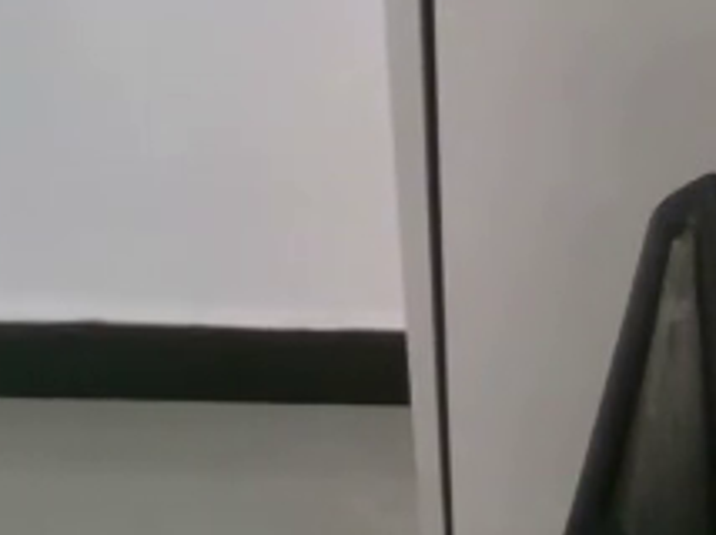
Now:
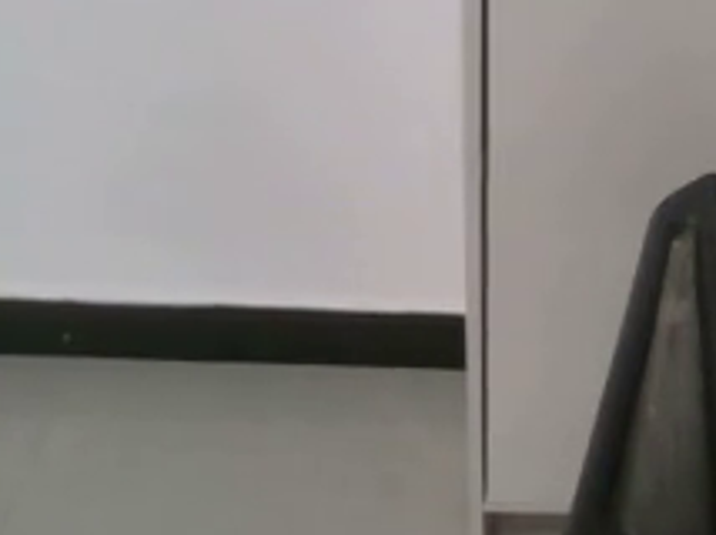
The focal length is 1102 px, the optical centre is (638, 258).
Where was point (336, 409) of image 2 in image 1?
[246, 467]
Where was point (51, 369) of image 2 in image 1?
out of view
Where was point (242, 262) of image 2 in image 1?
[106, 259]
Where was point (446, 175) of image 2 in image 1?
[392, 128]
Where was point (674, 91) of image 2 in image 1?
out of view
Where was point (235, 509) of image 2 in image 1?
out of view
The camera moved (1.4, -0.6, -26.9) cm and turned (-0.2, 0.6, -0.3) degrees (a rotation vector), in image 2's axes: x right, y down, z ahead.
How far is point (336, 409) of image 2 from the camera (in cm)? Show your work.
Match in image 1: (246, 467)
Lens distortion: small
With the camera's turn undone = (246, 467) rotated by (0.2, -0.6, 0.3) degrees = (232, 462)
Disparity in x = 232 - 336 = -104 px
Pixels from centre = 232 - 638 = -406 px
Depth = (focal length * move right - pixels from centre * move ahead) / disparity = (1102 * 1.4 - (-406) * (-26.9)) / (-104) = (1542.8 - 10921.4) / (-104) = -9378.6 / (-104) = 90.2 cm
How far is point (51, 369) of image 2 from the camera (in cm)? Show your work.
Match in image 1: out of view, so can't triangulate
Estimated depth ≈ 90.8 cm
